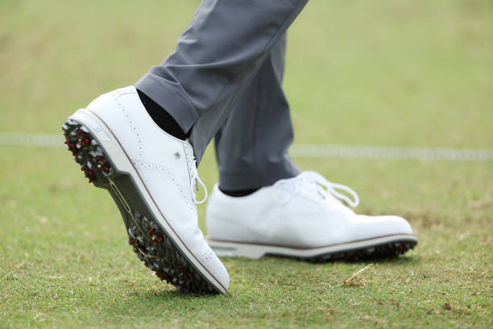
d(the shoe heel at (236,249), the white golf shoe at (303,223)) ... 0.109 m
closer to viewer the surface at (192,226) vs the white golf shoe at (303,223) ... the surface at (192,226)
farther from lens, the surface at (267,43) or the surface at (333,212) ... the surface at (333,212)
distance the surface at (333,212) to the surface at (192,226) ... 0.289 m
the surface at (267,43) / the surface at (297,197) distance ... 0.277 m
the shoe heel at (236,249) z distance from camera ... 1.187 m
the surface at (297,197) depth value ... 1.162 m
